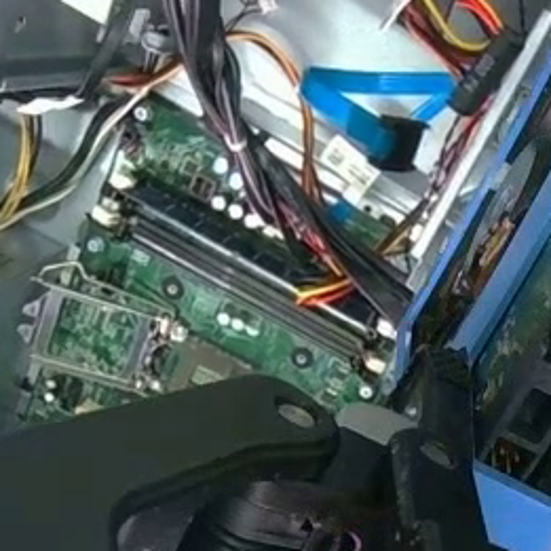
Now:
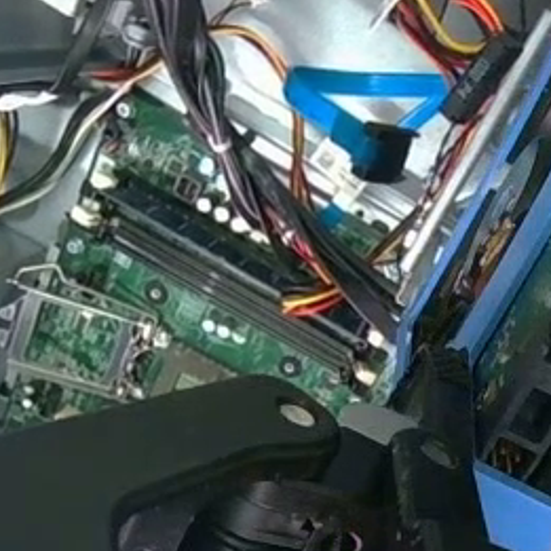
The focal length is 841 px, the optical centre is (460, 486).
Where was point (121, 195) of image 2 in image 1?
[139, 194]
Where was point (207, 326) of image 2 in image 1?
[222, 319]
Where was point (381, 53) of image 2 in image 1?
[389, 54]
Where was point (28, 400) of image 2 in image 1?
[50, 394]
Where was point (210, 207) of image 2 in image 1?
[224, 205]
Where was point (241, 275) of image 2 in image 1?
[255, 269]
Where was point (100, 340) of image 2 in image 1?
[119, 335]
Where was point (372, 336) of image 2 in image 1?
[382, 326]
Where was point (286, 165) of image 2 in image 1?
[297, 164]
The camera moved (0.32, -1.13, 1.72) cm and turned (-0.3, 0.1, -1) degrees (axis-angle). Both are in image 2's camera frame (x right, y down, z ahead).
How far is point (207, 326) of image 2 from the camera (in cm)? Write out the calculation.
In image 1: (222, 319)
Lens distortion: small
Corrected for the turn = (222, 319) rotated by (0.3, -0.1, 1) degrees = (223, 310)
Shift in x = 223 − 207 = 16 px
Pixels from centre = 223 − 460 = -237 px
Depth = (focal length × move right − pixels from centre × move ahead) ÷ shift = (841 × 0.32 − (-237) × 1.72) ÷ 16 = (269.12 − (-407.64)) ÷ 16 = 676.76 ÷ 16 = 42.3 cm
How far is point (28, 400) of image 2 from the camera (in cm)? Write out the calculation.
In image 1: (50, 394)
Lens distortion: small
Corrected for the turn = (50, 394) rotated by (0.3, -0.1, 1) degrees = (50, 382)
Shift in x = 50 − 28 = 22 px
Pixels from centre = 50 − 460 = -410 px
Depth = (focal length × move right − pixels from centre × move ahead) ÷ shift = (841 × 0.32 − (-410) × 1.72) ÷ 22 = (269.12 − (-705.2)) ÷ 22 = 974.32 ÷ 22 = 44.3 cm
